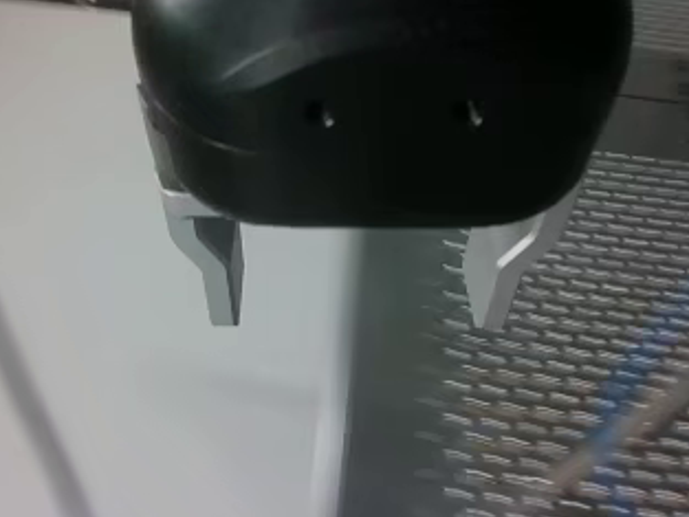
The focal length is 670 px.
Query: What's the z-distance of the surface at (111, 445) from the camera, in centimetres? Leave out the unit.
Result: 32.7
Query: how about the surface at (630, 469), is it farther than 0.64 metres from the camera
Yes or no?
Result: no
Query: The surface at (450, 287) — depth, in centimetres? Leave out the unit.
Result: 41.3
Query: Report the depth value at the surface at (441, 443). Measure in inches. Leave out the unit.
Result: 13.9
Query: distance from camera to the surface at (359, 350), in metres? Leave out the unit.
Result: 0.377
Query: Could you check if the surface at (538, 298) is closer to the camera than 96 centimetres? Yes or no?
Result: yes
